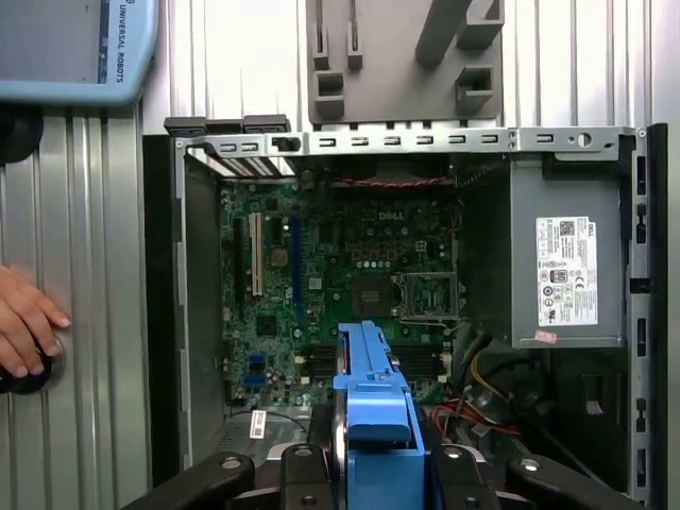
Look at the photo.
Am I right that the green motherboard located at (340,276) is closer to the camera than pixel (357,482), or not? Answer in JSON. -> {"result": false}
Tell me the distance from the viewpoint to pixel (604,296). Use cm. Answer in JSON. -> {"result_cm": 29.7}
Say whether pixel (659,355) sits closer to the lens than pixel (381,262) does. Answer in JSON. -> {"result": true}
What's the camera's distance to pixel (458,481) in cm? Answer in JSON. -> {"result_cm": 9.6}
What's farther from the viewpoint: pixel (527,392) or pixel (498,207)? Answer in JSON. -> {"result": "pixel (527,392)"}
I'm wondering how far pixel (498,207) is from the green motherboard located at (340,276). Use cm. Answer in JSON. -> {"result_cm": 18.0}
